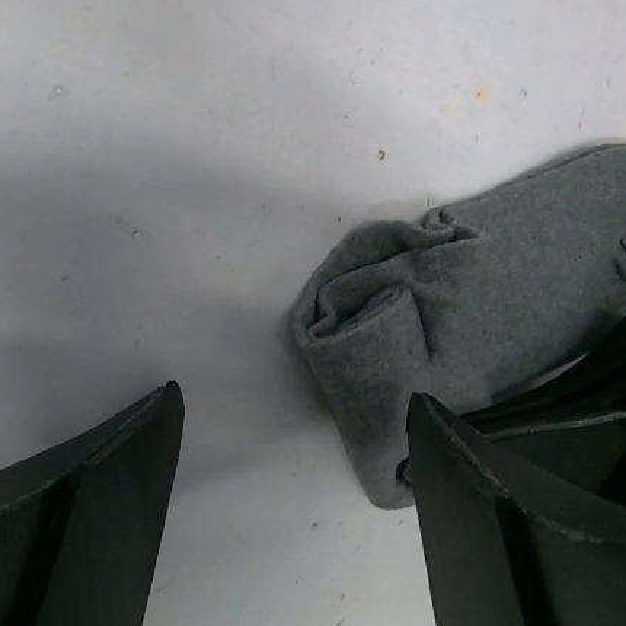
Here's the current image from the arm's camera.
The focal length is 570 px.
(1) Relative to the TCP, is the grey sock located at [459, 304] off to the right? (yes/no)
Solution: yes
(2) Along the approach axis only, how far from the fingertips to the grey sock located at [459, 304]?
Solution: 5.4 cm
